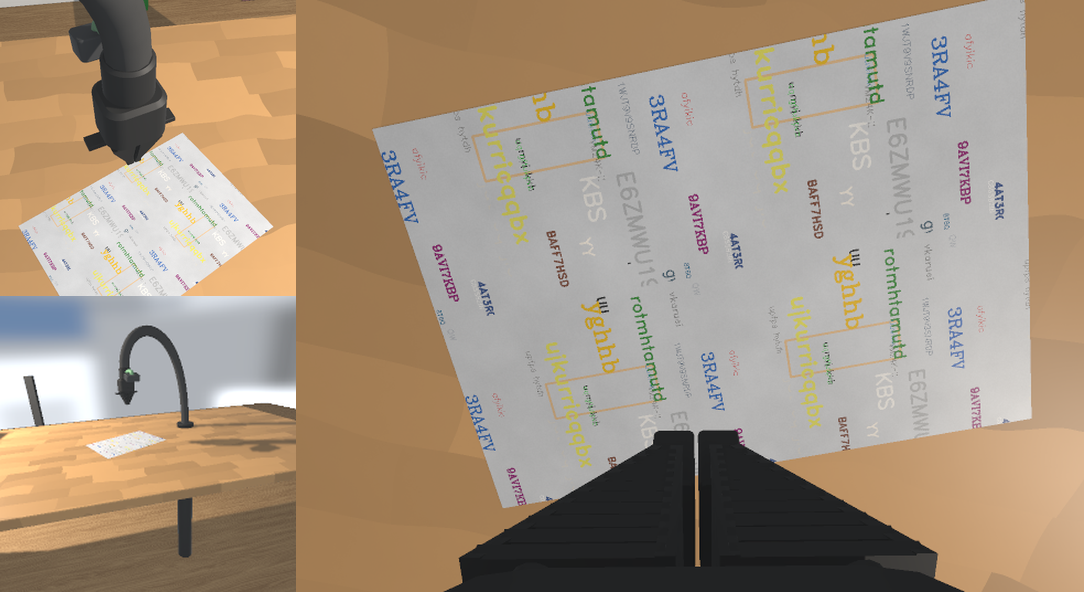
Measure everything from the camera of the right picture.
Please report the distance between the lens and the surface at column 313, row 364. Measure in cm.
28.9 centimeters

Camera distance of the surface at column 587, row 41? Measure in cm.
24.5 centimeters

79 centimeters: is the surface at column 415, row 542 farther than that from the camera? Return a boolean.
False

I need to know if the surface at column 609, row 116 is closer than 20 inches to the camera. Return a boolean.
True

